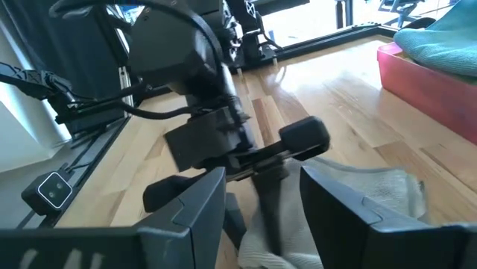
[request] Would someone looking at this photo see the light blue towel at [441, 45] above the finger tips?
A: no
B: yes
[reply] B
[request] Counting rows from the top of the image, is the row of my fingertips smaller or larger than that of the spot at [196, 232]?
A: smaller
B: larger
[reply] A
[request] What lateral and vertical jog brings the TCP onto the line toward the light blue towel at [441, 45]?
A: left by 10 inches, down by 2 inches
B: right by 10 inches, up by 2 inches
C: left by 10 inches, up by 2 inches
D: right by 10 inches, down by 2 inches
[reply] B
